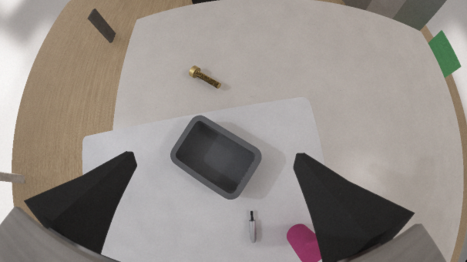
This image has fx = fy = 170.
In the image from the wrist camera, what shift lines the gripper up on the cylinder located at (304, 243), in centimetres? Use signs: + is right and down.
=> 9.4, 11.3
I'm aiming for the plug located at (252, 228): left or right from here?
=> right
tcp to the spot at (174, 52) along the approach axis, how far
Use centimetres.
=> 22.9
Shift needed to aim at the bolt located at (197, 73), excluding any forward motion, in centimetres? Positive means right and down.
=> -3.7, -3.6
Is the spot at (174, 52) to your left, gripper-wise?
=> Yep.
